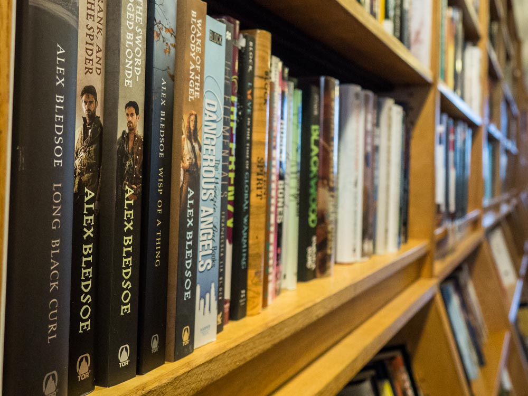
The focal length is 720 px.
object length the book at (x=210, y=184):
22 cm
approx. length of the tan book spine at (x=258, y=171):
21 cm
the white book spine at (x=345, y=172) depth estimate:
73 cm
physical length of the black book spine at (x=225, y=177):
22 cm
